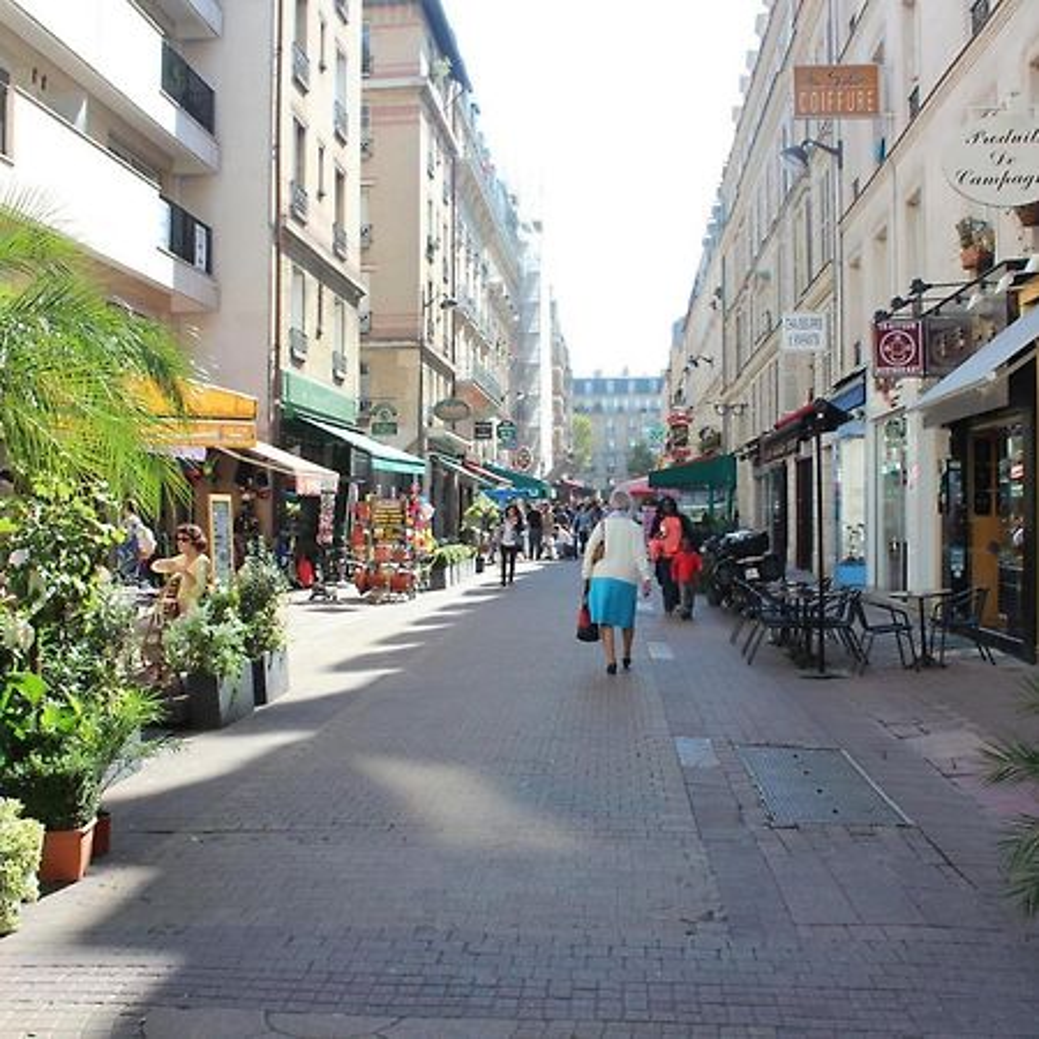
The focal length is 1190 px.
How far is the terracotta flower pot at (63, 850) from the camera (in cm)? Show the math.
Endpoints: (95, 821), (42, 883)
Real size ≈ 34.8 cm
Size in pixels = √((95 - 42)² + (883 - 821)²) = 82 px
Distance = focal length × real size / size in pixels = 1190 × 34.8 / 82 = 505.0 cm
